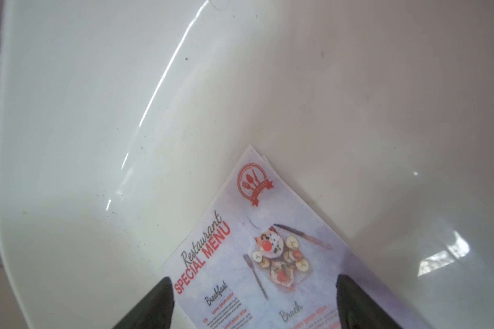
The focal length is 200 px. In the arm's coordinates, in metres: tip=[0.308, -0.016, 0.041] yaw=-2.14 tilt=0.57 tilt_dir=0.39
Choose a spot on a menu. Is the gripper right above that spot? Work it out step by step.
Menu: at (253, 269)
Where the gripper would land: (279, 259)
Error right in the image ≈ -0.017 m
Error up in the image ≈ -0.011 m
Image right, in the arm's axes = (cos(yaw), sin(yaw)) = (cos(-2.14), sin(-2.14)) = (-0.539, -0.842)
Image up, in the arm's axes = (-sin(yaw), cos(yaw)) = (0.842, -0.539)
Move = error right × image right + error up × image up = -0.017 × (-0.539, -0.842) + (-0.011) × (0.842, -0.539) = (0.000, 0.020) m
New position = tip + move = (0.308, -0.016) + (0.000, 0.020) = (0.308, 0.004) m
Length of the move = √(0.000² + 0.020²) = 0.02000 m
Lined up (within 0.02 m)? 0.02000 ≥ 0.02, so no
